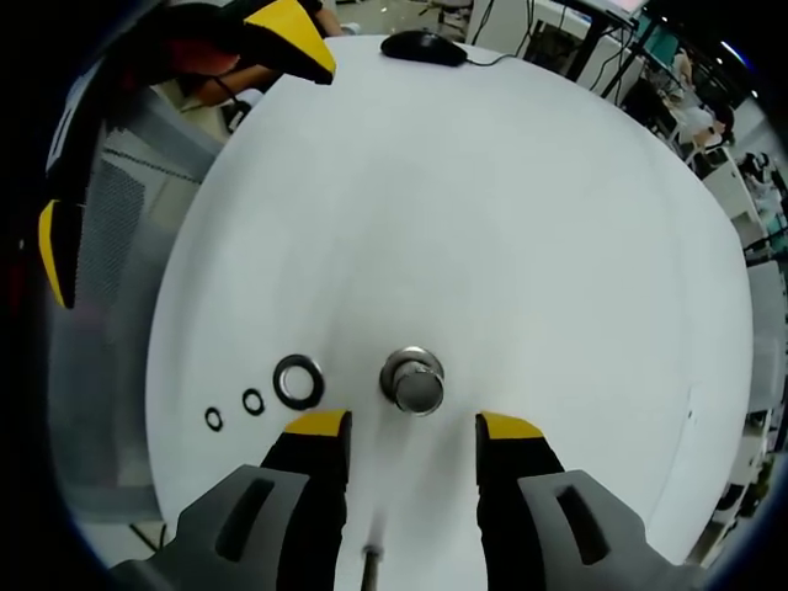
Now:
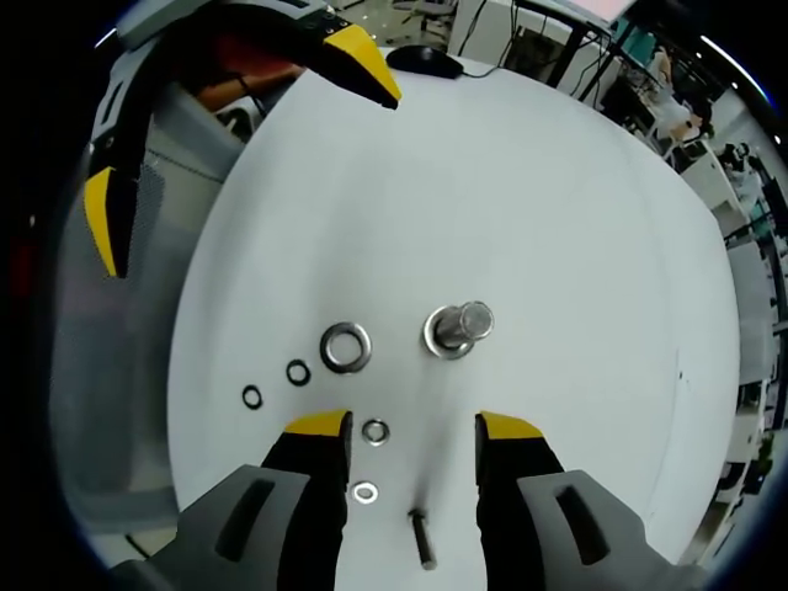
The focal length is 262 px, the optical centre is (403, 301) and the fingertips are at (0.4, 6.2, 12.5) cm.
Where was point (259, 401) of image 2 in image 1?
[220, 424]
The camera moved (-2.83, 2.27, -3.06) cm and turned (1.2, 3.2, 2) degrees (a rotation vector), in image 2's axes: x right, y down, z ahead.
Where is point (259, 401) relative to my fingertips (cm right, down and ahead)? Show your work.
Same point in image 1: (220, 424)
Lens distortion: too large to triangulate
Depth ≈ 16.0 cm
Right of the camera ≈ -10.5 cm
Down from the camera ≈ 7.3 cm
Offset = (right, down, depth) − fingertips = (-10.5, 7.3, 16.0) − (0.4, 6.2, 12.5) = (-10.9, 1.1, 3.5) cm
Between the fingers? no
